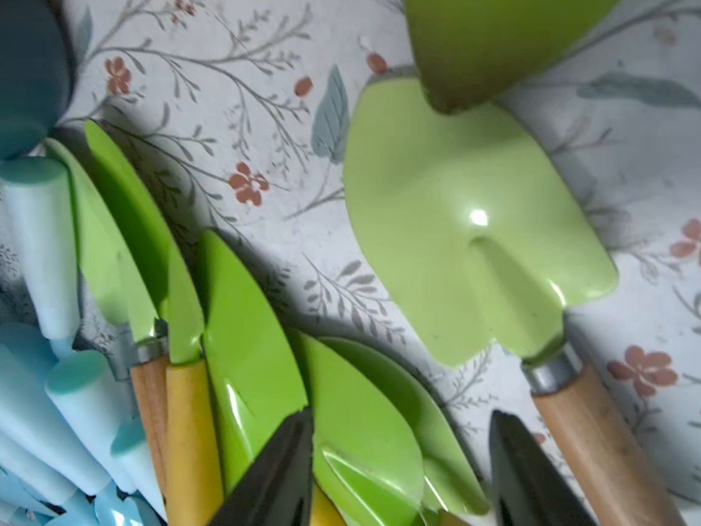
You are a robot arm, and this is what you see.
Are you pointing at the wooden-handled green shovel at [471, 236] closely enough that the miss is under 5 centimeters?
[A] Yes
[B] No
Answer: A
How much farther forward along the tool axis is the wooden-handled green shovel at [471, 236] than the fingertips?
[A] 6.3 centimeters
[B] 3.4 centimeters
Answer: A
